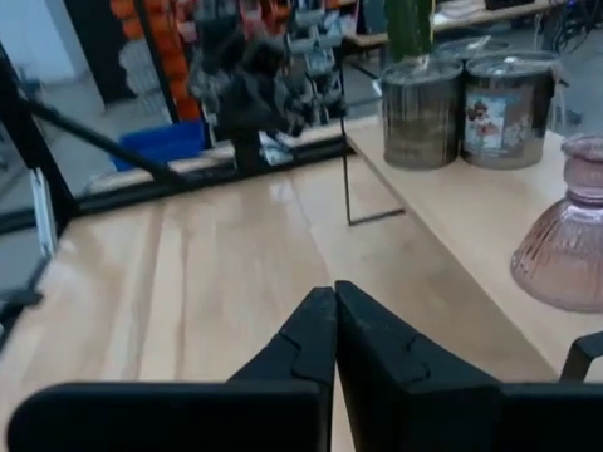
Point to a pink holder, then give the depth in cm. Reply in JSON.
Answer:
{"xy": [582, 245], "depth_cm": 24.2}

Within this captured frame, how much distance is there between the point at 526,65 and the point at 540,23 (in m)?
2.95

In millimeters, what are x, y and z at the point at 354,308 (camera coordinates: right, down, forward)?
(11, 17, 86)

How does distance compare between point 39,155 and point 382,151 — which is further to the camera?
point 39,155

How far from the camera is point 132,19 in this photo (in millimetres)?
2496

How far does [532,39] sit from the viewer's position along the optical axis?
2.83 meters

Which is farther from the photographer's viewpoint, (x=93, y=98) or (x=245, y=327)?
(x=93, y=98)

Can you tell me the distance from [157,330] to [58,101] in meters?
4.88

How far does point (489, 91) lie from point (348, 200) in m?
0.28

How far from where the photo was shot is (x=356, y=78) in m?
3.38

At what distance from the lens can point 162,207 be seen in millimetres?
753

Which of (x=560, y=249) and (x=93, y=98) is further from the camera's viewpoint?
(x=93, y=98)

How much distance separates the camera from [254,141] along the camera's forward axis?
0.77 m

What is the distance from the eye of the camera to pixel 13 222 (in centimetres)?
75.9

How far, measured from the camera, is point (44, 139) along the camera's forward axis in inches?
26.96

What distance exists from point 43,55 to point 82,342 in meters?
4.96

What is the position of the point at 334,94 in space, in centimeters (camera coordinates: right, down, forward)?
(19.7, -78.1, 243.9)

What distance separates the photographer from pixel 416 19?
59.4 cm
